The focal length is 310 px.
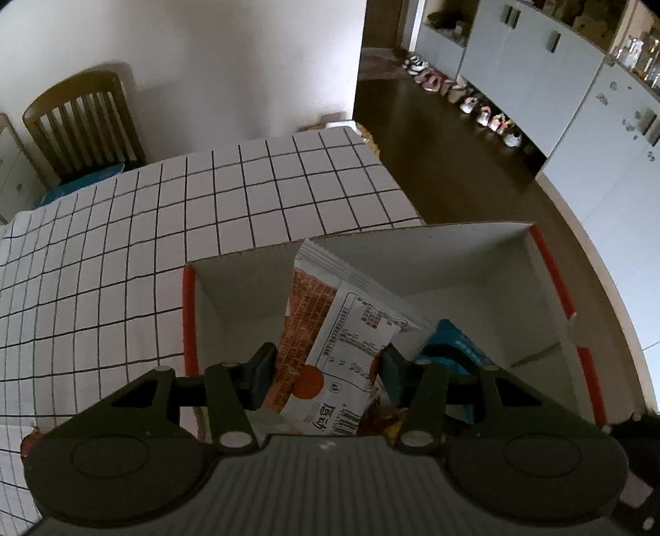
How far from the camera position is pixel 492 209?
1.403 meters

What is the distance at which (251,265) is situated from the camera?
0.203m

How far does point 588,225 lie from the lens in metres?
1.233

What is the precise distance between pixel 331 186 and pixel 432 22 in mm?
2616

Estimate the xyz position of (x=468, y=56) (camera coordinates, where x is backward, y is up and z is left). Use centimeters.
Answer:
(-163.4, 157.3, -101.7)

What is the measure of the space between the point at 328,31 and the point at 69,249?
967 millimetres

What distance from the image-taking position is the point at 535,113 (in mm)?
1341

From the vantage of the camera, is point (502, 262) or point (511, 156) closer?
point (502, 262)

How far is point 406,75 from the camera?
2042 mm

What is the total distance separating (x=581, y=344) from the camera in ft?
0.573

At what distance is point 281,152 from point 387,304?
325mm

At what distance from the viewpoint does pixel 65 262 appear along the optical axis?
295mm

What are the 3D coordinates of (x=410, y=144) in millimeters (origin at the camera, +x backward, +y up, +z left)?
(-1602, 740, -473)

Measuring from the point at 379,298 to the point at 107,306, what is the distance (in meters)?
0.300

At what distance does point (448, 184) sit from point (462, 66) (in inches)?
46.74

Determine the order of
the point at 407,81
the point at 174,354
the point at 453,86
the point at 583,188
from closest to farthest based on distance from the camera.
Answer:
the point at 174,354
the point at 583,188
the point at 453,86
the point at 407,81

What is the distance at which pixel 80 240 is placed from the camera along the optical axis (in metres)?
0.312

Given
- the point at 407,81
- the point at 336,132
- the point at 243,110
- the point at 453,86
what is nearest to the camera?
the point at 336,132

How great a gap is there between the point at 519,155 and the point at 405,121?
81.2cm

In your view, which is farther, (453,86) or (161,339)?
(453,86)

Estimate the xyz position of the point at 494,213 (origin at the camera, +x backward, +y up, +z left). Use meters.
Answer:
(-1.392, 0.314, -0.855)

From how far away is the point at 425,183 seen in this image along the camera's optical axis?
4.769 feet

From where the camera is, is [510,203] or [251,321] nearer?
[251,321]
